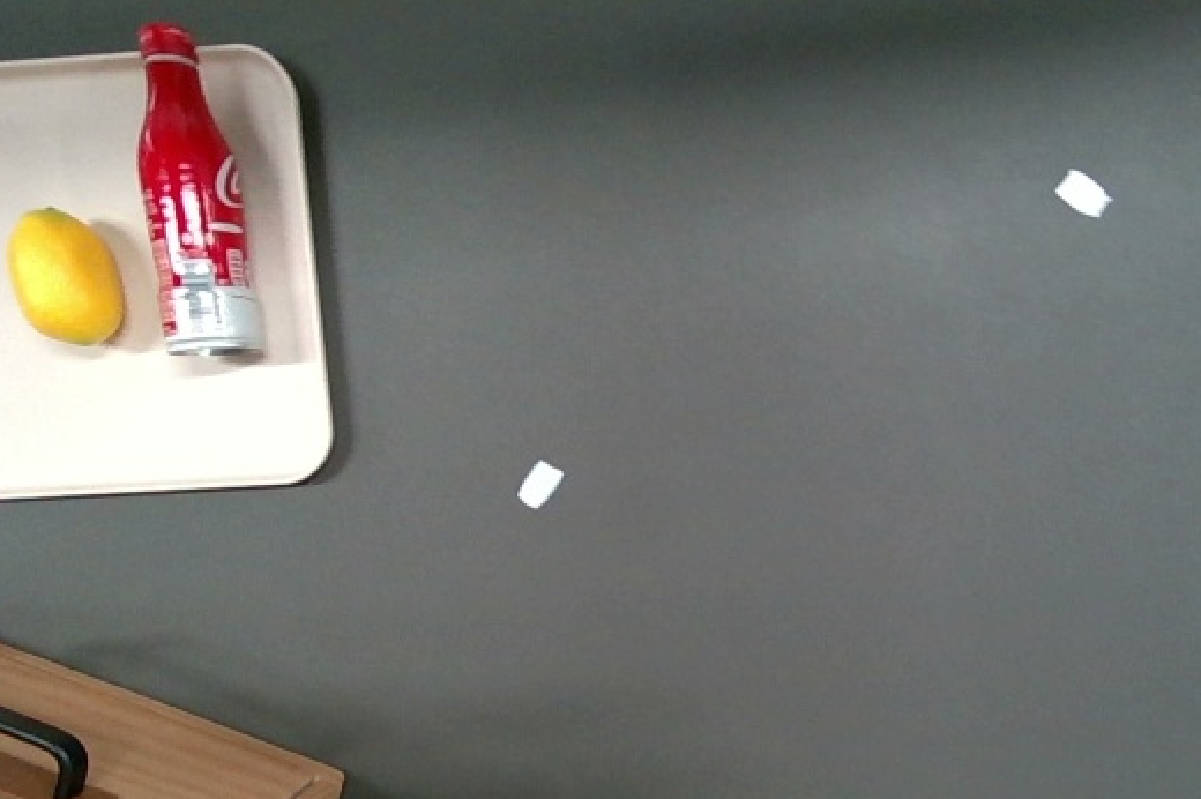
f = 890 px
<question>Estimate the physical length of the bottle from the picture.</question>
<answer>Around 18.9 centimetres.</answer>
